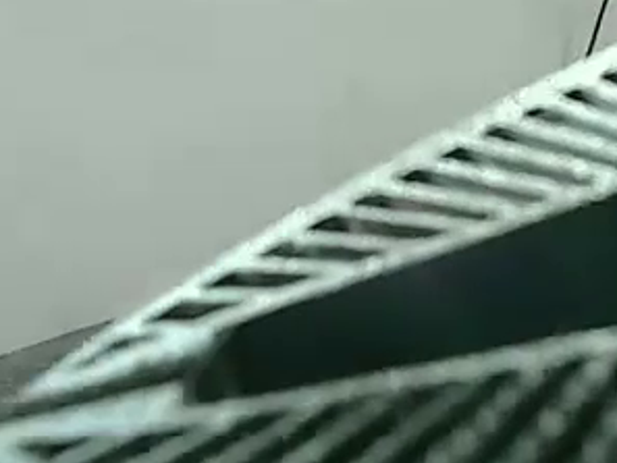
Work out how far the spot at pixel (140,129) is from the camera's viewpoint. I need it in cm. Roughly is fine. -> Estimated at 49 cm.
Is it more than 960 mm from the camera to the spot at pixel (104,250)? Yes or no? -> no
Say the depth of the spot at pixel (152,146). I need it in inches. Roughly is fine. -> Approximately 20 in.
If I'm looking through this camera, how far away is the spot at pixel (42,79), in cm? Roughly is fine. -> About 45 cm.
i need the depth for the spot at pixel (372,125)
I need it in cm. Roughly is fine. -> Its depth is about 59 cm.
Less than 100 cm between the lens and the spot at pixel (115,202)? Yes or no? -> yes
